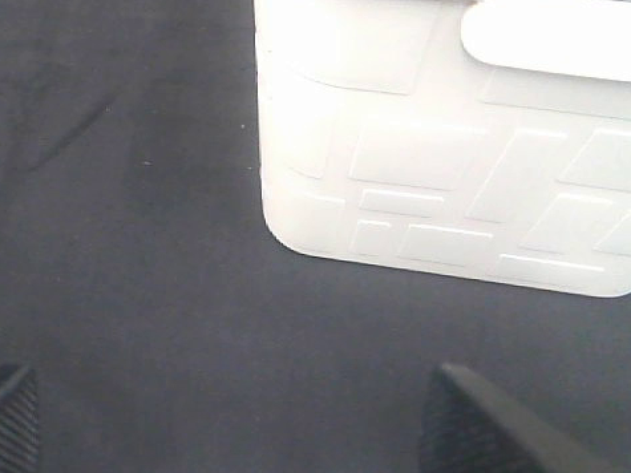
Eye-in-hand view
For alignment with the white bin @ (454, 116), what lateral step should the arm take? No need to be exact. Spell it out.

Right by three inches.

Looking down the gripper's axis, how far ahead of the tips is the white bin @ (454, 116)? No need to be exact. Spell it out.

Six inches.

